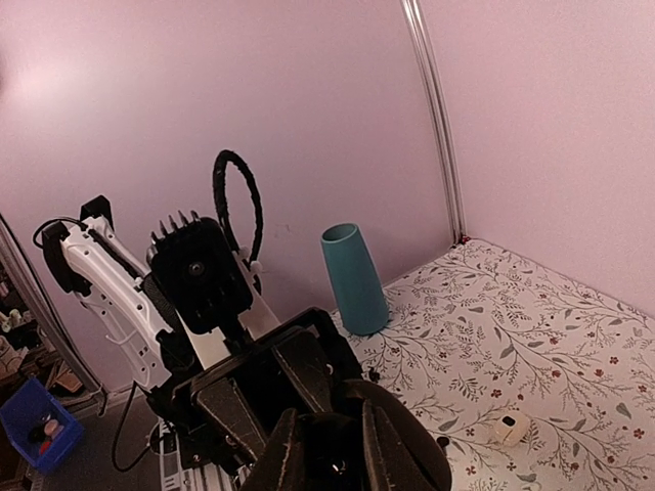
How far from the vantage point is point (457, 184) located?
2.836ft

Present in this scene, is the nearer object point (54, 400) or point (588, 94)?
point (588, 94)

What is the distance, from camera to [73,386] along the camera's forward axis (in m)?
0.694

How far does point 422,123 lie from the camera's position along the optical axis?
0.802m

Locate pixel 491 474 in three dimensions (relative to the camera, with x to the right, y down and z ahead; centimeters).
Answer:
(21.0, 29.7, 34.9)

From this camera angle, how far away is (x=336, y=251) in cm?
60.2

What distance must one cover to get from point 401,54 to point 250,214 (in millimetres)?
510

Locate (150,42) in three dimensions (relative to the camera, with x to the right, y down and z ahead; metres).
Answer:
(-0.337, -0.382, 0.525)

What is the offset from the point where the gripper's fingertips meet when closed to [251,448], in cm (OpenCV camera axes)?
(-3.2, 2.8, 2.5)

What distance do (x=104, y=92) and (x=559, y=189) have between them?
89.2 centimetres

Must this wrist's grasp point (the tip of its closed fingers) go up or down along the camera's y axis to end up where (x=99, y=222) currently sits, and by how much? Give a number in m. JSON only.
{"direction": "up", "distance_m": 0.077}

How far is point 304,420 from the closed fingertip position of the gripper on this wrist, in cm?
1.0

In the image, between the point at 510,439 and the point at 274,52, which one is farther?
the point at 274,52

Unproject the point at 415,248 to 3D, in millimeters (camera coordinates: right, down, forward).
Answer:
(226, 10, 900)

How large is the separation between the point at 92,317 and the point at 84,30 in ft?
1.945

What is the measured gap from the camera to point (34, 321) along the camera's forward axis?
34.83 inches

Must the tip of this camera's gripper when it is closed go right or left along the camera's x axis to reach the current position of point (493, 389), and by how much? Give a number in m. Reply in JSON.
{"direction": "right", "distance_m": 0.254}

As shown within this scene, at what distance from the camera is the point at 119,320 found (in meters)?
0.410

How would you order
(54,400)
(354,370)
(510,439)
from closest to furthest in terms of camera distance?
(354,370) → (510,439) → (54,400)

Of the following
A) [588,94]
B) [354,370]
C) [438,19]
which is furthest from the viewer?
[438,19]

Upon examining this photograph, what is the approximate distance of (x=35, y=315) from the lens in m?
0.548

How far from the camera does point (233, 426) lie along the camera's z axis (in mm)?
129

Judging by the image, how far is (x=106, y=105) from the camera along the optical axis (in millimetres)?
530

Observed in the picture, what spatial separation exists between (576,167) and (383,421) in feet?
2.126

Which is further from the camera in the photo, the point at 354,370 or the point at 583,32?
the point at 583,32

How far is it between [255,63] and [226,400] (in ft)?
2.121

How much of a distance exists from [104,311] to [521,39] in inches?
32.13
